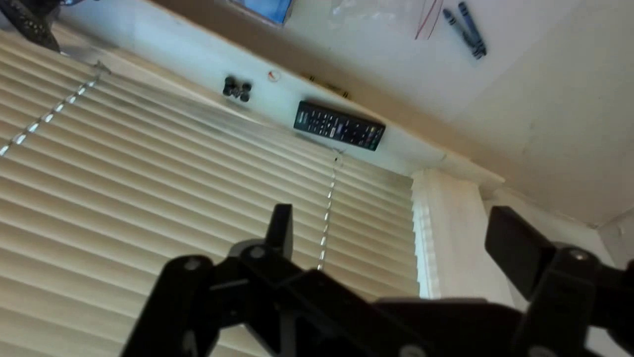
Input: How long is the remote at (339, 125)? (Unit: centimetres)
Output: 13.0 cm
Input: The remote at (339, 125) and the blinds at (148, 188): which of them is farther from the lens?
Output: the remote
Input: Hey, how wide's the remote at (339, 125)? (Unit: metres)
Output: 0.042 m
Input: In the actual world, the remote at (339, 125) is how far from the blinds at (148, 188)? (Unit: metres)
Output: 0.272 m
